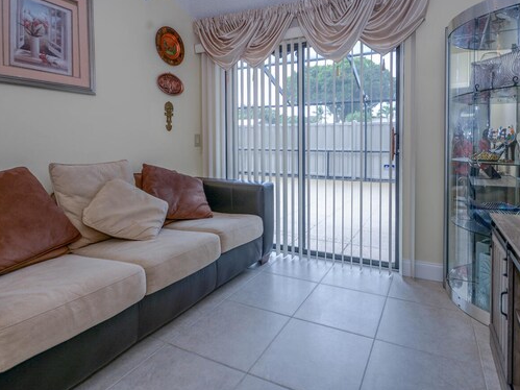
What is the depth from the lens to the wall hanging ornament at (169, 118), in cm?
314.1
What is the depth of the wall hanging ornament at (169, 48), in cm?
310.7
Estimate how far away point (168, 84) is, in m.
3.115
